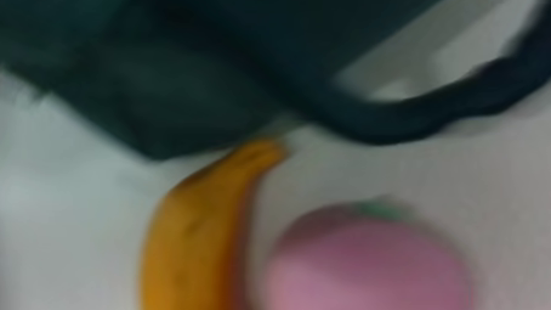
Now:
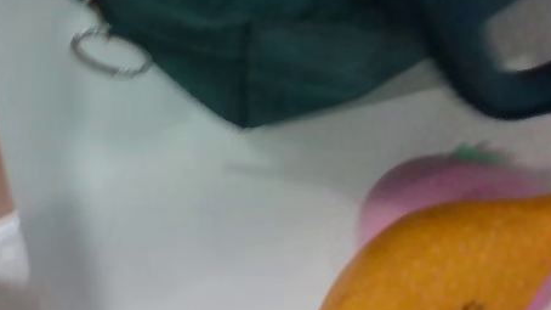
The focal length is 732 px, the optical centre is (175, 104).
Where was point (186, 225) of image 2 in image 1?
[97, 259]
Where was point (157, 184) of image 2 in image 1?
[71, 216]
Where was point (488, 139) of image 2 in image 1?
[393, 190]
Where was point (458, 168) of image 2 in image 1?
[359, 223]
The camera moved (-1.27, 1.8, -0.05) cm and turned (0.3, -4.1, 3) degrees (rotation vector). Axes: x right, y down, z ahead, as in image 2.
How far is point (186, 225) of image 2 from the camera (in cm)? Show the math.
Match in image 1: (97, 259)
Lens distortion: small
Without the rotation = (97, 259) rotated by (-0.3, 4.1, -3) degrees = (158, 265)
Shift in y = 265 - 225 = 40 px
Pixels from centre = 265 - 104 = 161 px
Depth = (focal length * move down - pixels from centre * move ahead) / shift = (732 * 1.8 - 161 * (-0.05)) / 40 = (1317.6 - (-8.05)) / 40 = 1325.65 / 40 = 33.1 cm
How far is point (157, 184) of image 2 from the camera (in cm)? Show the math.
Match in image 1: (71, 216)
Lens distortion: small
Without the rotation = (71, 216) rotated by (-0.3, 4.1, -3) degrees = (130, 223)
Shift in y = 223 - 184 = 39 px
Pixels from centre = 223 - 104 = 119 px
Depth = (focal length * move down - pixels from centre * move ahead) / shift = (732 * 1.8 - 119 * (-0.05)) / 39 = (1317.6 - (-5.95)) / 39 = 1323.55 / 39 = 33.9 cm
